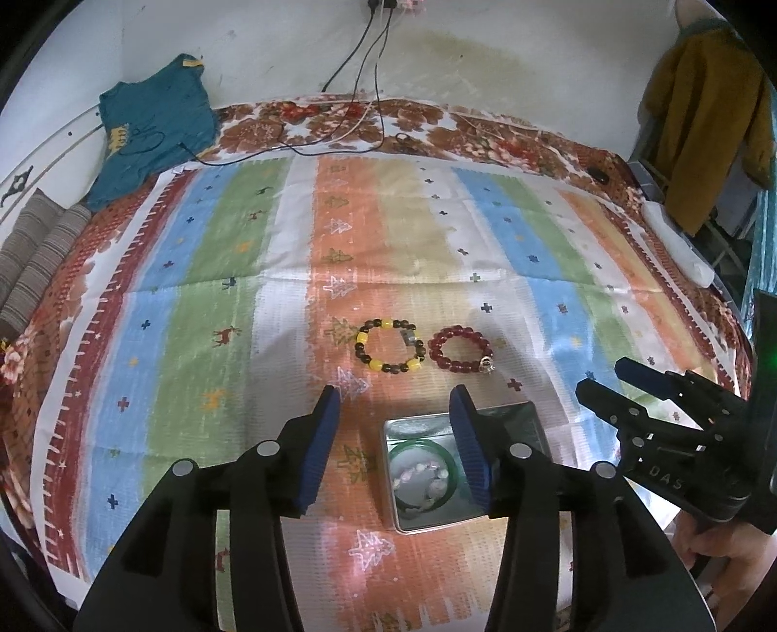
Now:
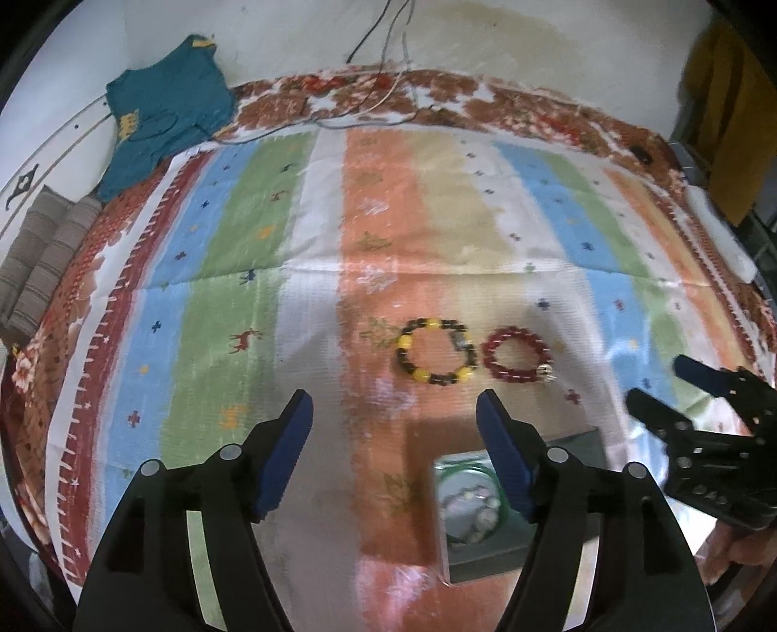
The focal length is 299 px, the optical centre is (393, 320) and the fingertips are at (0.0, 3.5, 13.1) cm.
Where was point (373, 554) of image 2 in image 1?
[336, 516]
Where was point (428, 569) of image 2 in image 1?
[386, 533]
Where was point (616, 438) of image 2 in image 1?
[559, 421]
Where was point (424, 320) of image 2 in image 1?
[379, 320]
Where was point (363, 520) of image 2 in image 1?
[327, 485]
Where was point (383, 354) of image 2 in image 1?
[343, 347]
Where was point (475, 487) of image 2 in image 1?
[426, 461]
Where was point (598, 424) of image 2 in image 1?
[538, 408]
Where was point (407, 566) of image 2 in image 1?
[367, 530]
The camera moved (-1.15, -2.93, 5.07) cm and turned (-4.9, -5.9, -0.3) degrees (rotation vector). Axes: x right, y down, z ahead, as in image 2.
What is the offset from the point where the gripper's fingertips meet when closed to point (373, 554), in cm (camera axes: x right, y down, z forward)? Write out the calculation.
Match in image 1: (336, 516)
Lens distortion: too large to triangulate
Estimated depth ~ 17.5 cm
Right of the camera ~ -1.5 cm
Down from the camera ~ 17.7 cm
From the fingertips = (right, down, depth) - fingertips = (-1.5, 17.7, 17.5) - (0.0, 3.5, 13.1) = (-1.5, 14.2, 4.4) cm
Between the fingers? no
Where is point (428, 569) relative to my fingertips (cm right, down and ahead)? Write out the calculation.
Match in image 1: (386, 533)
Lens distortion: too large to triangulate
Estimated depth ~ 17.3 cm
Right of the camera ~ 2.7 cm
Down from the camera ~ 19.4 cm
From the fingertips = (right, down, depth) - fingertips = (2.7, 19.4, 17.3) - (0.0, 3.5, 13.1) = (2.7, 15.9, 4.2) cm
Between the fingers? no
